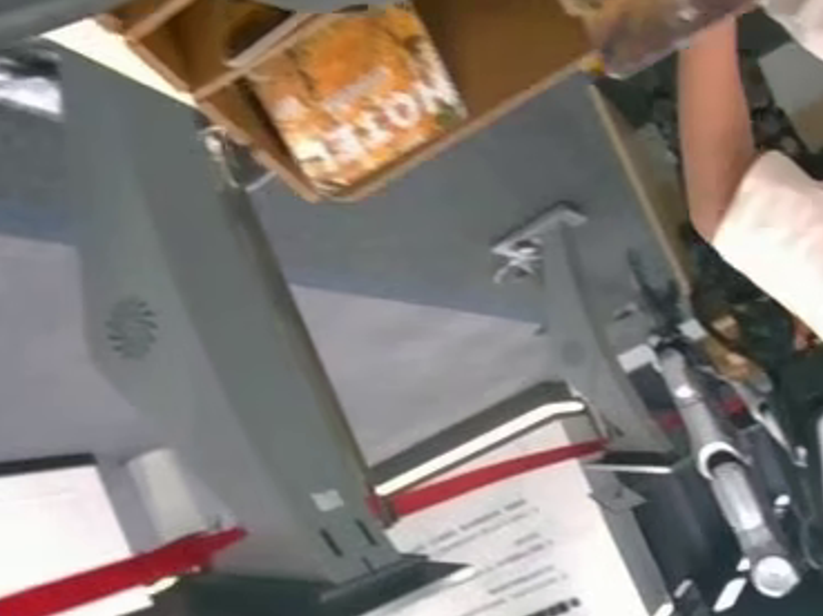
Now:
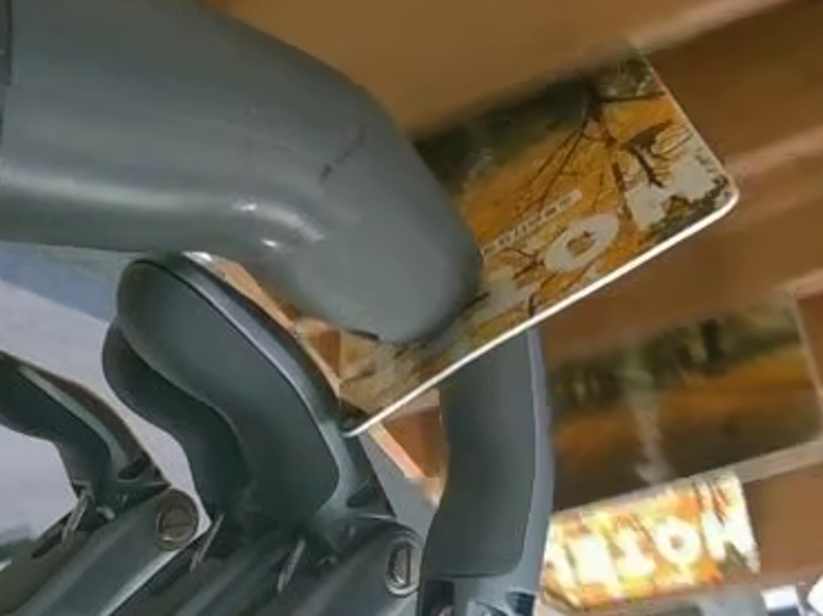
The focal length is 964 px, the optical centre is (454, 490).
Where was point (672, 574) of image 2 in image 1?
[405, 137]
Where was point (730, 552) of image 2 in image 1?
[441, 107]
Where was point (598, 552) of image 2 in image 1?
[349, 136]
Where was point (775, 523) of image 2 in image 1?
[468, 77]
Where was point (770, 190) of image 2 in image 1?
out of view
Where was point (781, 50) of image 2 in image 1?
out of view
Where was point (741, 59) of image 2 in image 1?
out of view
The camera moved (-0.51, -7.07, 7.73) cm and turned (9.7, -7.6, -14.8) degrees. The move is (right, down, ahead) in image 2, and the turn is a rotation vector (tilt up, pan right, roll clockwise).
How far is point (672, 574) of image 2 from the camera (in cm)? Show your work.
In image 1: (405, 137)
Lens distortion: small
Corrected for the turn = (405, 137) rotated by (-9.7, 7.6, 14.8) degrees = (599, 325)
Shift in y = 325 - 574 = -249 px
Pixels from centre = 325 - 490 = -165 px
Depth = (focal length * move down - pixels from centre * move ahead) / shift = (964 * (-7.07) - (-165) * 7.73) / (-249) = (-6815.48 - (-1275.45)) / (-249) = -5540.03 / (-249) = 22.2 cm
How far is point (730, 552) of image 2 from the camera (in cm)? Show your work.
In image 1: (441, 107)
Lens distortion: small
Corrected for the turn = (441, 107) rotated by (-9.7, 7.6, 14.8) degrees = (640, 306)
Shift in y = 306 - 552 = -246 px
Pixels from centre = 306 - 490 = -184 px
Depth = (focal length * move down - pixels from centre * move ahead) / shift = (964 * (-7.07) - (-184) * 7.73) / (-246) = (-6815.48 - (-1422.32)) / (-246) = -5393.16 / (-246) = 21.9 cm
